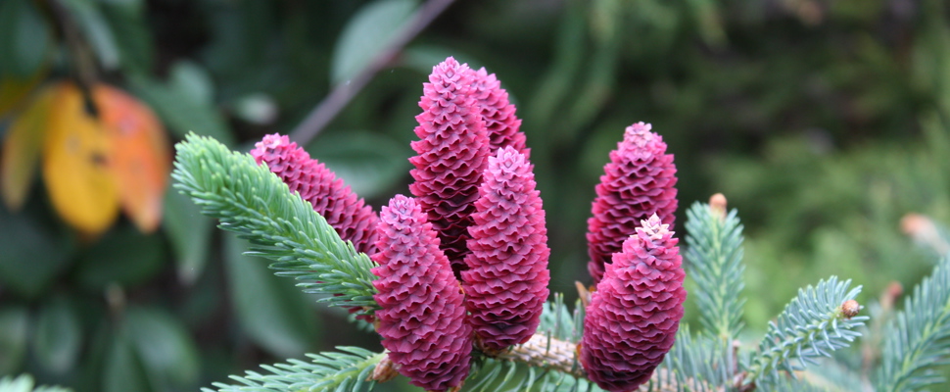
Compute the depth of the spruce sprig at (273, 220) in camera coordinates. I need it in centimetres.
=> 14.0cm, roughly.
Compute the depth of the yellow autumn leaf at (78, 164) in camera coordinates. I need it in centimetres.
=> 32.3cm, roughly.
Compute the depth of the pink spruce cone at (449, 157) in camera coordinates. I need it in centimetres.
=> 14.6cm, roughly.
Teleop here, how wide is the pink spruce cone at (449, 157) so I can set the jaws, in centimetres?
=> Close to 1.4cm.
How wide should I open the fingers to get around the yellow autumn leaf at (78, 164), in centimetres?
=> I'd say 2.6cm.
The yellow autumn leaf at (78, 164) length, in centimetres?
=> About 5.9cm, I think.
